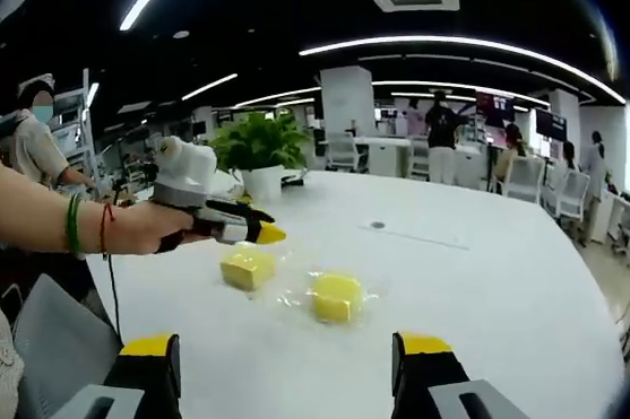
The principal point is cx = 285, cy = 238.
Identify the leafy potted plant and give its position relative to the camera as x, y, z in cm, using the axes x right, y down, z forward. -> (-9.2, -28.1, 74.3)
